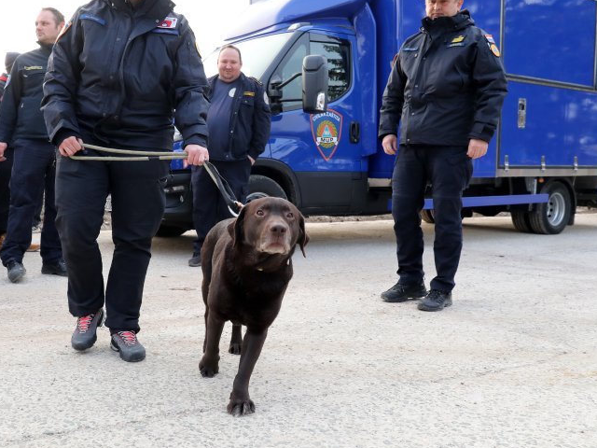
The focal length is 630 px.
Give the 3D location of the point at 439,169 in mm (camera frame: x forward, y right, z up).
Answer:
(4426, 963, 372)

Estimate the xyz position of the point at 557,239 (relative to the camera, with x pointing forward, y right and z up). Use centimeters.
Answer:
(877, 346, -21)

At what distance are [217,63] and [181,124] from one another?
3.03 meters

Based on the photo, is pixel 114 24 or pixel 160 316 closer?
pixel 114 24

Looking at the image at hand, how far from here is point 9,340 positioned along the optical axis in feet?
10.3

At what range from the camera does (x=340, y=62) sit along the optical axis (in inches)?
265

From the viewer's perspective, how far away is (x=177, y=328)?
355 centimetres

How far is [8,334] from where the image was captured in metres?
3.25

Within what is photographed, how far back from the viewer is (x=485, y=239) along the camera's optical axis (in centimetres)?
867

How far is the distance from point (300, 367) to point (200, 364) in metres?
0.49

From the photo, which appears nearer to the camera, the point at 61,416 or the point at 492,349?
the point at 61,416

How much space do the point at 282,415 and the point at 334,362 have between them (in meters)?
0.72

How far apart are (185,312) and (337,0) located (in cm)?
414

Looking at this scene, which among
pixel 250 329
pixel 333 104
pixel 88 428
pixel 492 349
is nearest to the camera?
pixel 88 428

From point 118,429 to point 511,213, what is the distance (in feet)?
26.9

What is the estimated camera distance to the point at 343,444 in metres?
2.10

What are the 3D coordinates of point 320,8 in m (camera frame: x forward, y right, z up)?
(6.70, 0.22, 2.24)

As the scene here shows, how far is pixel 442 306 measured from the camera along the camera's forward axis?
429cm

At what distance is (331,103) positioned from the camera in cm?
664

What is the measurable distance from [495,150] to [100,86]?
19.3 ft

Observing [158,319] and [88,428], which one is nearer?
[88,428]

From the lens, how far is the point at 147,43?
290 cm

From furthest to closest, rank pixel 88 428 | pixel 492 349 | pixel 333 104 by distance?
1. pixel 333 104
2. pixel 492 349
3. pixel 88 428
